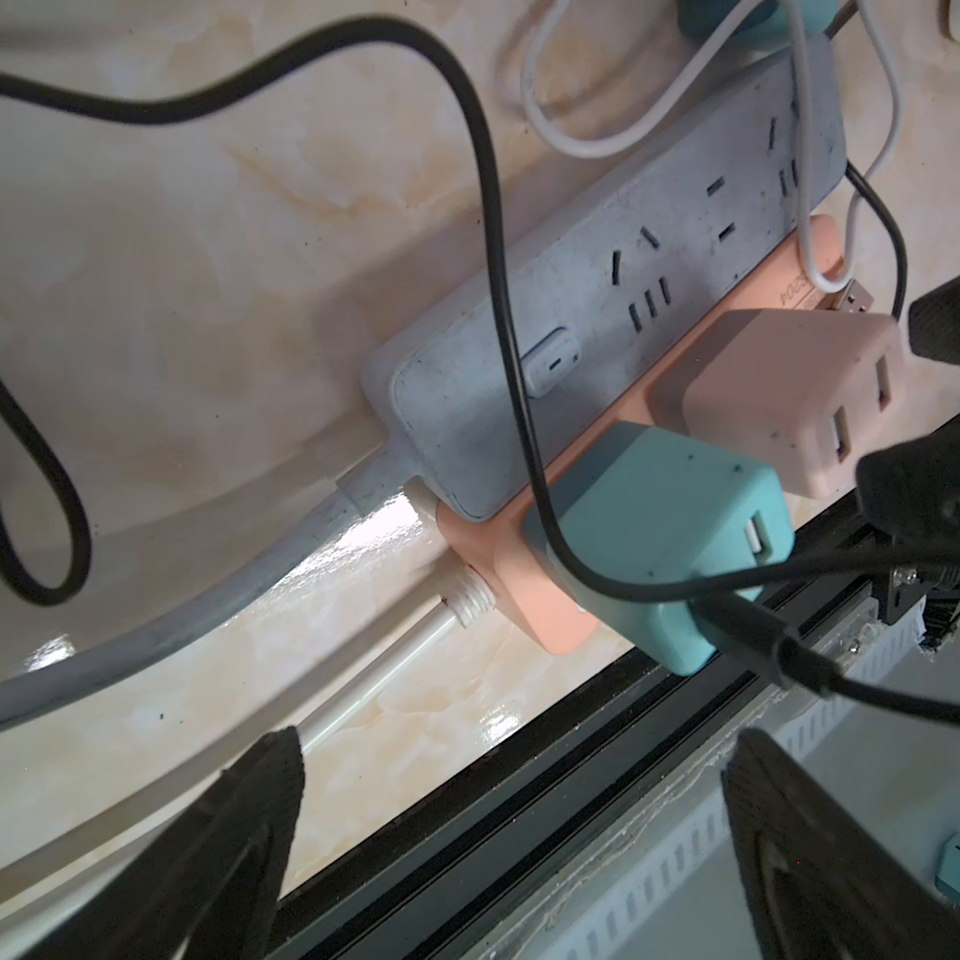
Question: How far ahead, along the approach direction, is the teal charger at <669, 508> from the gripper fingers?
Answer: 33 millimeters

Question: How much left-right adjustment before the fingers are lined up with the teal charger at <669, 508>?
Answer: 34 millimeters to the right

Question: vertical distance from gripper axis to the grey power strip at <647, 248> (gripper frame)?
Answer: 72 millimeters up

